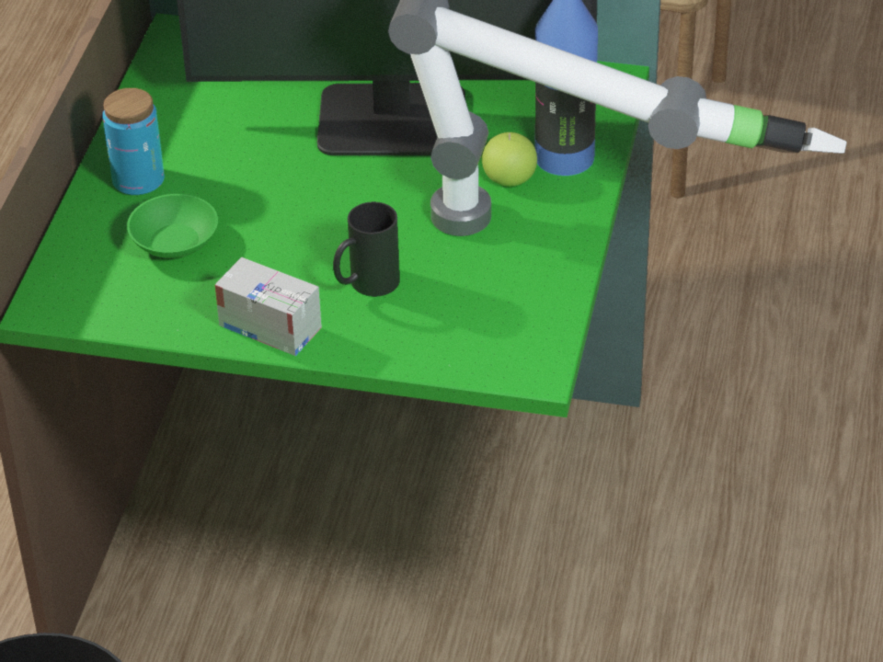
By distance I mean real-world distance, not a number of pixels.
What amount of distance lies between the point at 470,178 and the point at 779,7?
74.39 inches

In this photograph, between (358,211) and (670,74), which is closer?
(358,211)

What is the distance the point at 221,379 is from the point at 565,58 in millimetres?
1313

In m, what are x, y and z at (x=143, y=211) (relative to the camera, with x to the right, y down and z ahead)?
(-0.427, -0.172, 3.523)

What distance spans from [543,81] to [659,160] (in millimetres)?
1547

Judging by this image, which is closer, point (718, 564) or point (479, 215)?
point (479, 215)

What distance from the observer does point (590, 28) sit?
11.347ft

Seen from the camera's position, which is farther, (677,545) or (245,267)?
(677,545)

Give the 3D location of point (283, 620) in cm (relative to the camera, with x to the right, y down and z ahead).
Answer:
(-25.4, 46.6, 395.5)

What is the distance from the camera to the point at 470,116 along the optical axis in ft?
11.306

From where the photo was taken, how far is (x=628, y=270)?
4.089m

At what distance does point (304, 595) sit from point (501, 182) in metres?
0.835

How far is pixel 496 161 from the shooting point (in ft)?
11.631

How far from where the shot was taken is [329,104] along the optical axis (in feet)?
12.232

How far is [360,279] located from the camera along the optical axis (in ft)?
11.173

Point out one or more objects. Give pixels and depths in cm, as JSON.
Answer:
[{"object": "monitor", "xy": [340, 55], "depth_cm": 362.4}, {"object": "jar", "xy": [132, 142], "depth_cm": 352.0}]

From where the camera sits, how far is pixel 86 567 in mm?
3964

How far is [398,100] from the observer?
12.108 feet
